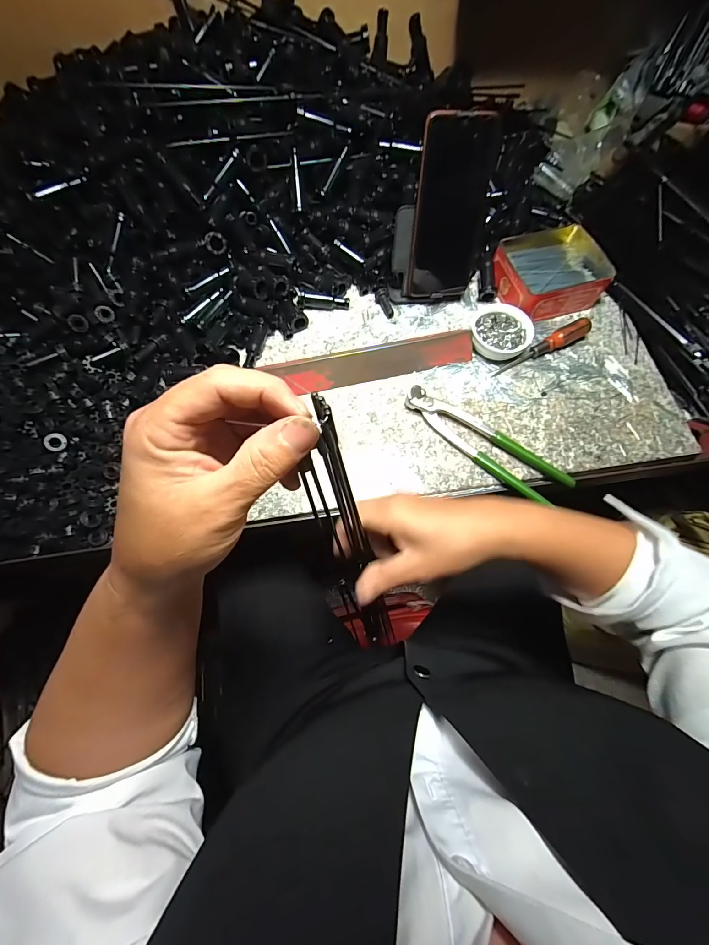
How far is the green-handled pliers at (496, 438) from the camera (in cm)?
40.2
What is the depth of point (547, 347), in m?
0.439
